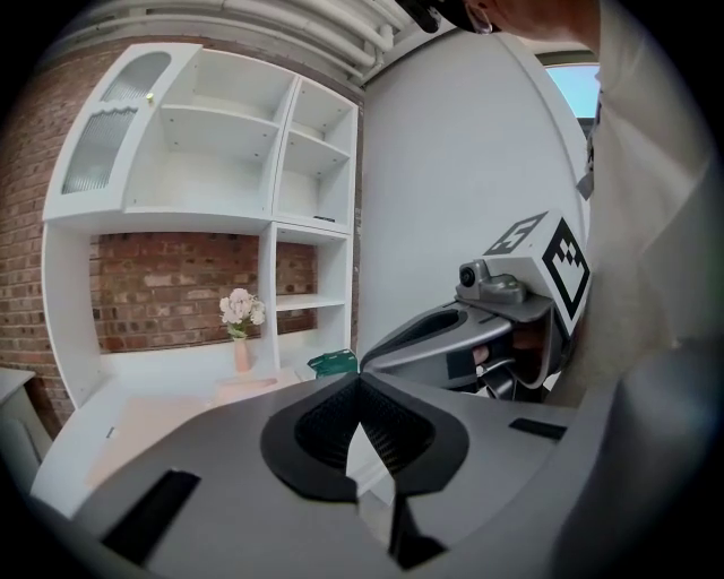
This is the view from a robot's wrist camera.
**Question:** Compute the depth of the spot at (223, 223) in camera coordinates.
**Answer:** 41.2cm

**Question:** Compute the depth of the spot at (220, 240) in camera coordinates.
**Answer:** 57.0cm

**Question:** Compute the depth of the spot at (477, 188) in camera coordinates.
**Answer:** 55.0cm

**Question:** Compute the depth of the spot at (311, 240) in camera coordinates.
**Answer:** 65.2cm

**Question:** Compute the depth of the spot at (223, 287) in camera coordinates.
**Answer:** 59.8cm

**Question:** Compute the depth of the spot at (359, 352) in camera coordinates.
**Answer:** 113.1cm

